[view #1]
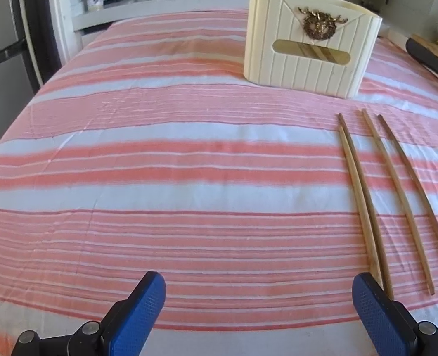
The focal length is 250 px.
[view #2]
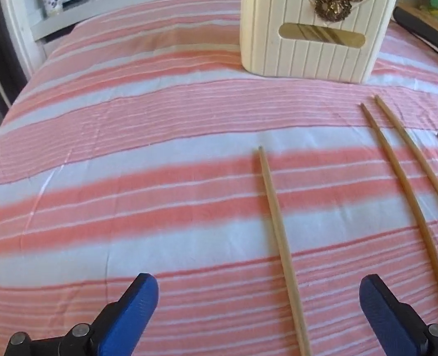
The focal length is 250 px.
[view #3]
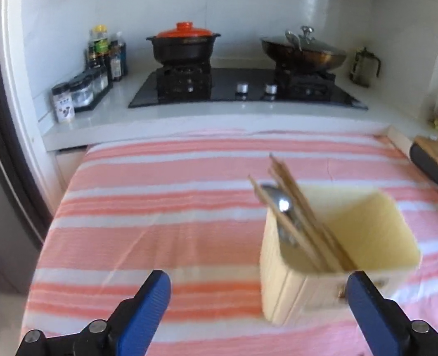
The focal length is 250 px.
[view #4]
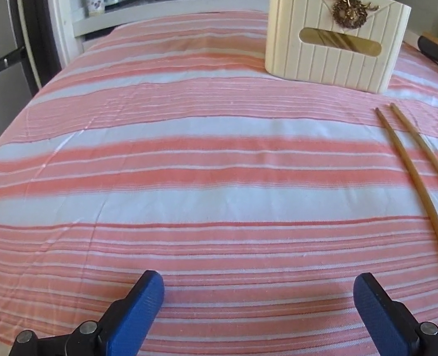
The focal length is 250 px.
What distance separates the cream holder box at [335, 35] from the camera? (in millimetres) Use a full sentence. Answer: The cream holder box at [335, 35] appears at a camera distance of 223 millimetres.
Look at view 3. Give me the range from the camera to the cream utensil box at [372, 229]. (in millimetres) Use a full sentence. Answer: Relative to the camera, the cream utensil box at [372, 229] sits at a depth of 277 millimetres.
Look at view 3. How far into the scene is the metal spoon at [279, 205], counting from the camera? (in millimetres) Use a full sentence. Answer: In camera coordinates, the metal spoon at [279, 205] has a depth of 265 millimetres.
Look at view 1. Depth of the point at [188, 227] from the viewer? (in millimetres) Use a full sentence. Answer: Relative to the camera, the point at [188, 227] sits at a depth of 173 millimetres.
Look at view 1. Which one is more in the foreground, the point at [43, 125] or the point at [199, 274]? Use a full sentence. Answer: Depth-wise, of the point at [43, 125] and the point at [199, 274], the nearer is the point at [199, 274].
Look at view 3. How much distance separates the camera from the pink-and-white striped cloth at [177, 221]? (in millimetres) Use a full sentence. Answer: The pink-and-white striped cloth at [177, 221] is at a depth of 406 millimetres.
